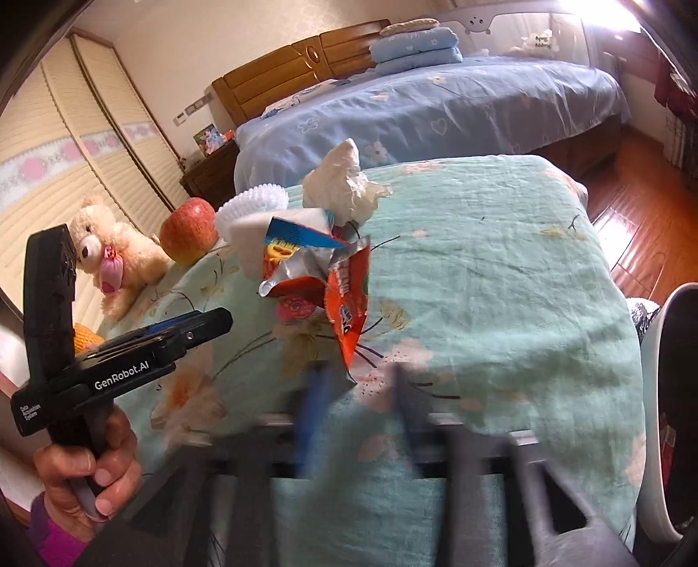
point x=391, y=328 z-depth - 0.15 meters
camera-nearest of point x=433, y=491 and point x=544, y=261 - point x=433, y=491
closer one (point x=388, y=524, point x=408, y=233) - point x=388, y=524
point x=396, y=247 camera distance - 0.19 meters
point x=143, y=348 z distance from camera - 0.10 meters
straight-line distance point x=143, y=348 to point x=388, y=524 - 0.14 meters
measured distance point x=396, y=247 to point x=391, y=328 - 0.07 meters
